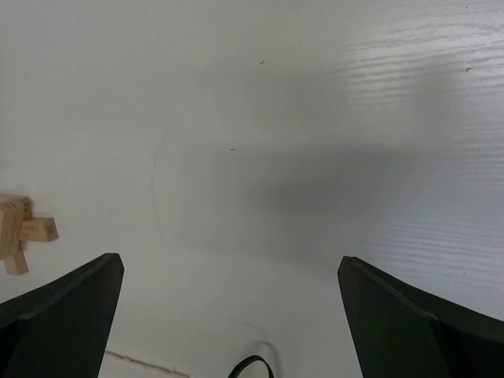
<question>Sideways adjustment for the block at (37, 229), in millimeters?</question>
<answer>left 213 mm</answer>
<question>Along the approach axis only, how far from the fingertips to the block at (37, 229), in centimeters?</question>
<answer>about 17.4 cm</answer>
